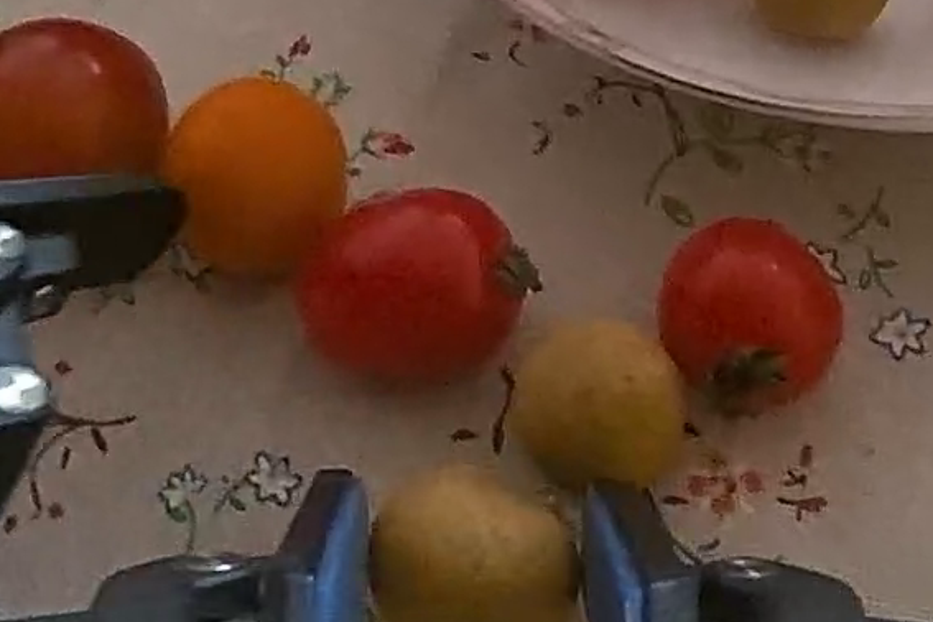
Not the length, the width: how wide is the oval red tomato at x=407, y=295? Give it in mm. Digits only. 32
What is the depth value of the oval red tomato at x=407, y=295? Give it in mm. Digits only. 185
